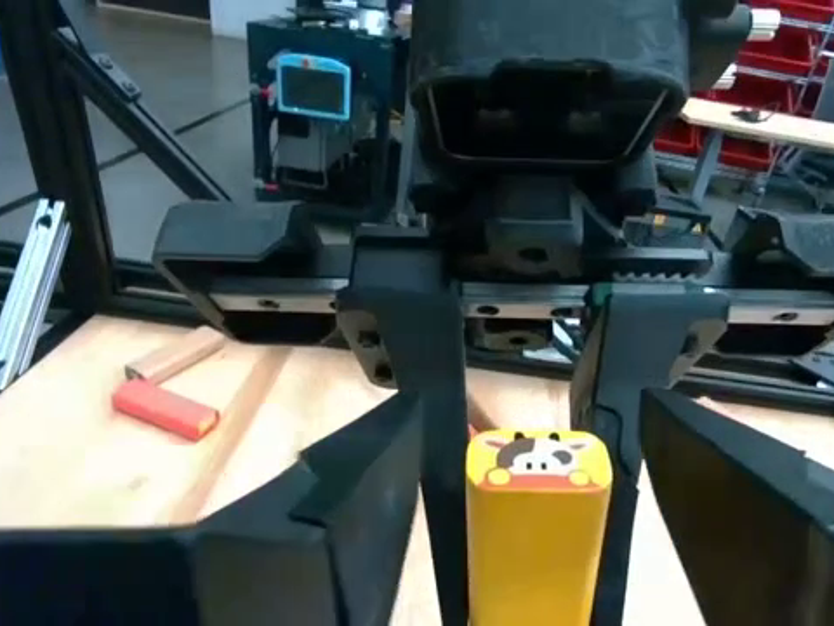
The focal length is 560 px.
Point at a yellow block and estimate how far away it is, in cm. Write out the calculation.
Position in the image: (537, 470)
Edges: (468, 527), (603, 527)
Size in the image = 603 - 468 = 135 px
True size ~ 2.4 cm
Distance from the camera = focal length * true size / size in the image = 560 * 2.4 / 135 = 10.0 cm
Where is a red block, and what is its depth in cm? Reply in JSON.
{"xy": [145, 400], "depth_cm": 40.4}
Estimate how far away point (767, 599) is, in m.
0.07
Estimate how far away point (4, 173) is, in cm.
261.3
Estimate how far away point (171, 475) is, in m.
0.37
